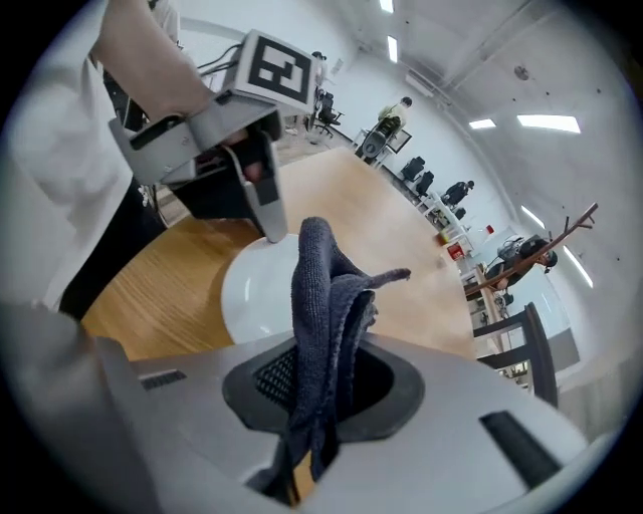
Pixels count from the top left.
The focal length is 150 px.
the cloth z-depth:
3.3 inches
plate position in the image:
(252, 290)
